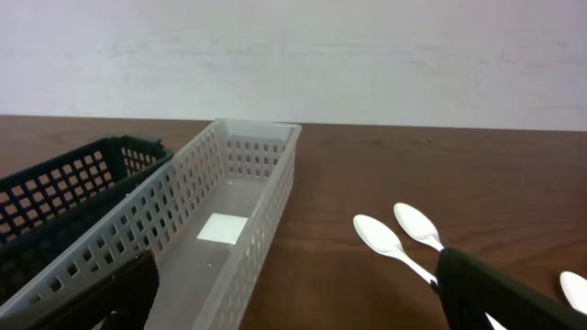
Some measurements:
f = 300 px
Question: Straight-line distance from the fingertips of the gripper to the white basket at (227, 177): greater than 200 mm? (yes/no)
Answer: Yes

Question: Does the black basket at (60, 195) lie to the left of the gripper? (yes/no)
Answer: Yes

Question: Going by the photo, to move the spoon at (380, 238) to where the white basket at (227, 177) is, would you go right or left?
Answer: left

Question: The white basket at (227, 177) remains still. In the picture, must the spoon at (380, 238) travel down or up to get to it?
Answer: up

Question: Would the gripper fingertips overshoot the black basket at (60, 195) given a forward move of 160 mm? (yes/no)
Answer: No

